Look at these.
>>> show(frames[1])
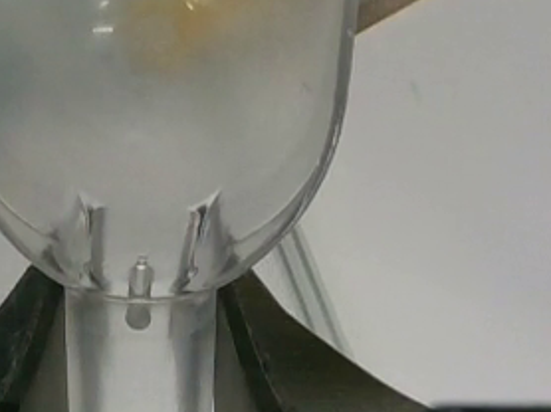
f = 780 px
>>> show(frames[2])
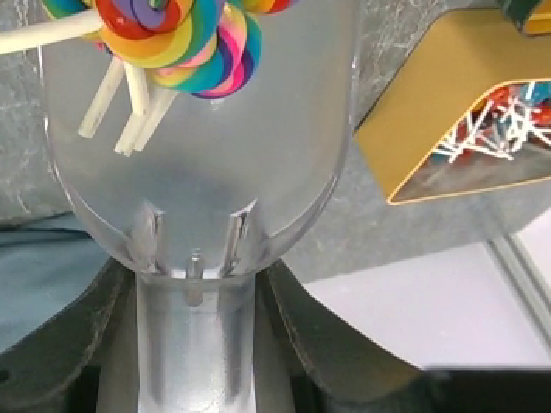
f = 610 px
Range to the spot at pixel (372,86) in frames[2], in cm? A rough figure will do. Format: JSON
{"answer_cm": 35}
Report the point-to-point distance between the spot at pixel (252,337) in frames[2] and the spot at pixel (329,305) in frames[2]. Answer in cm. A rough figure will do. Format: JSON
{"answer_cm": 56}
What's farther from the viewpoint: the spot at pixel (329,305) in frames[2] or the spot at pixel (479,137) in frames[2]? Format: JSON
{"answer": "spot at pixel (329,305) in frames[2]"}
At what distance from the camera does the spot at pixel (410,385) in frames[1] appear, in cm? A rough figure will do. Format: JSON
{"answer_cm": 86}
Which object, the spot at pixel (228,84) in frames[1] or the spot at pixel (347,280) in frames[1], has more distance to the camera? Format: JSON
{"answer": "spot at pixel (347,280) in frames[1]"}
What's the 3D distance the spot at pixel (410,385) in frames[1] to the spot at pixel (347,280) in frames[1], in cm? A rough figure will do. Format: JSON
{"answer_cm": 13}
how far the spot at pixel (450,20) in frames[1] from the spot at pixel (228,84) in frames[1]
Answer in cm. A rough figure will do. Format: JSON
{"answer_cm": 64}
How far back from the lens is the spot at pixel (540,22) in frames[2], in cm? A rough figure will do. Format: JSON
{"answer_cm": 27}
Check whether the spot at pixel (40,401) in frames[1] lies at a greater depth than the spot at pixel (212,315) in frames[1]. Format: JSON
{"answer": false}
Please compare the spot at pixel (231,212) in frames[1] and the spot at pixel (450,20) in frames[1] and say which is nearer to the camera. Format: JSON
{"answer": "spot at pixel (231,212) in frames[1]"}
